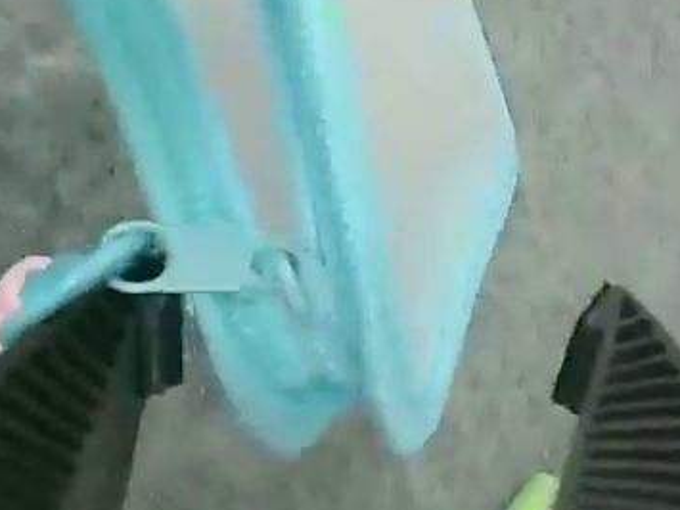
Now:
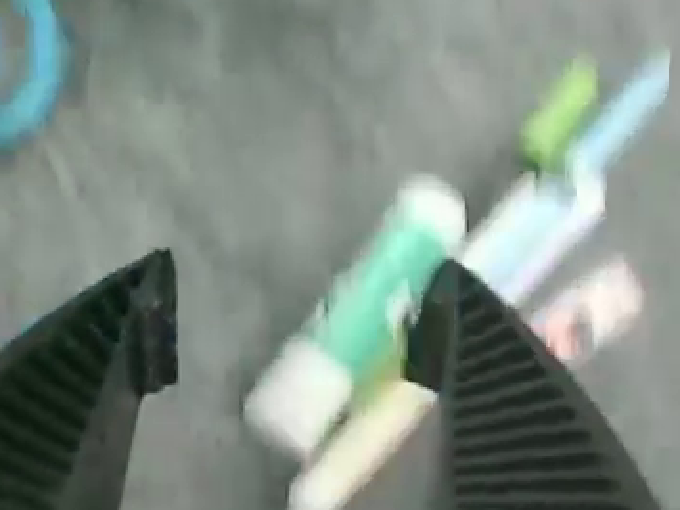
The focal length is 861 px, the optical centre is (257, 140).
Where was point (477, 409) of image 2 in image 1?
on the gripper
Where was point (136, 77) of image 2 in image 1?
hidden
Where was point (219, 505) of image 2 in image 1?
out of view
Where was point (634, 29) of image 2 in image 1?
hidden
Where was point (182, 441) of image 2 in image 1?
out of view
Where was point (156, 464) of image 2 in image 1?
out of view
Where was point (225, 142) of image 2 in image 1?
out of view
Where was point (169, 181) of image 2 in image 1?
out of view
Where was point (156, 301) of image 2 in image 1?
on the gripper
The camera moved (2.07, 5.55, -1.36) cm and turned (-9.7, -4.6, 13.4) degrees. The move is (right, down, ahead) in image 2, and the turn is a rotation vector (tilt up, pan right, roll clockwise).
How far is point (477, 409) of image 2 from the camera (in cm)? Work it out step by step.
Same point in image 1: it moves with the camera, so can't triangulate
Depth by eye ≈ 9.8 cm
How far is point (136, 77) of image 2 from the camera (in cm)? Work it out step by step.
Same point in image 1: hidden, so can't triangulate
Depth by eye ≈ 23.3 cm
